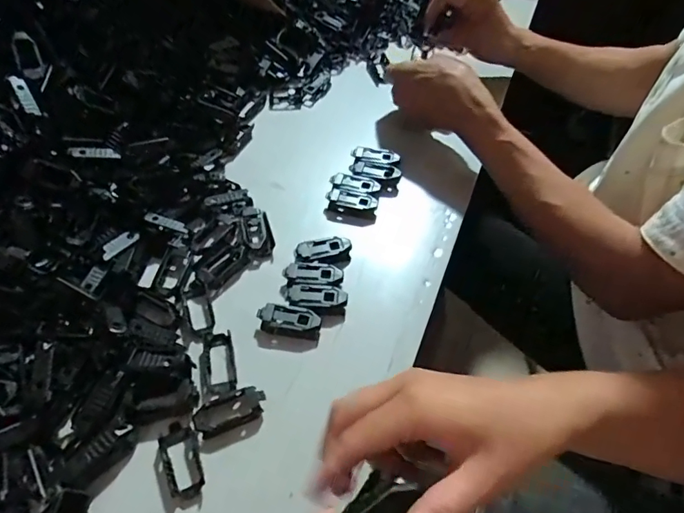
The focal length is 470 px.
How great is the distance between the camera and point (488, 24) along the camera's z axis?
1.755 ft

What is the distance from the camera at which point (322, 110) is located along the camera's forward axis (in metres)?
0.556

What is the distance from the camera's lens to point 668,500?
0.352 metres

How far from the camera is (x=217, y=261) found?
41.0cm

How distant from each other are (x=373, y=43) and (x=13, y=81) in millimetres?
417

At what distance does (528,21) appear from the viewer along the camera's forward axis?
30.53 inches

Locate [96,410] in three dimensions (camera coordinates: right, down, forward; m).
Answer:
(-0.168, 0.105, 0.320)

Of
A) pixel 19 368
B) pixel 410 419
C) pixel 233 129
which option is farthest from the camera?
pixel 233 129

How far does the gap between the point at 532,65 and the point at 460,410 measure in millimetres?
510

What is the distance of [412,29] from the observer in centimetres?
66.2

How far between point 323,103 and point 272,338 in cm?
30.9

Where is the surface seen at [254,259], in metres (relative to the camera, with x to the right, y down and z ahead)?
(-0.078, 0.003, 0.420)

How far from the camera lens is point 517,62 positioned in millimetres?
589

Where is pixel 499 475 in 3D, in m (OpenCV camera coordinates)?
(0.072, 0.101, 0.215)

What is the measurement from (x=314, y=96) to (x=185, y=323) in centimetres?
32.1

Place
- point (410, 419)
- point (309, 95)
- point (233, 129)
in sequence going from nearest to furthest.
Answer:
point (410, 419) → point (233, 129) → point (309, 95)

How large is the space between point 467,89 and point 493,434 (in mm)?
332

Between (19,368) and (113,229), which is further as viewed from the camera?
(113,229)

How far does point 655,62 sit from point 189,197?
0.554 m

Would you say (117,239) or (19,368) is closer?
(19,368)

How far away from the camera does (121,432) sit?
30.9 cm

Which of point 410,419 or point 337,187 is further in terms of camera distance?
point 337,187

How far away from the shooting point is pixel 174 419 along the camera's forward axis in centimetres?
33.0
